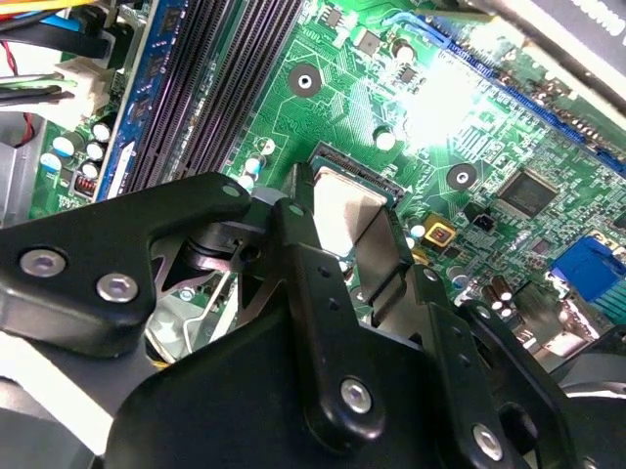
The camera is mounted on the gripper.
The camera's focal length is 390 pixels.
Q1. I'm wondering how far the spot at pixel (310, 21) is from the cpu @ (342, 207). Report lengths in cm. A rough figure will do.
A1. 7 cm

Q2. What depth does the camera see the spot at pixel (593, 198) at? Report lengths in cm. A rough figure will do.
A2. 16 cm

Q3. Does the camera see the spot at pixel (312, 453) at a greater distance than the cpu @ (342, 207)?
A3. no

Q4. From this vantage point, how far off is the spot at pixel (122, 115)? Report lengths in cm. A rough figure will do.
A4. 12 cm

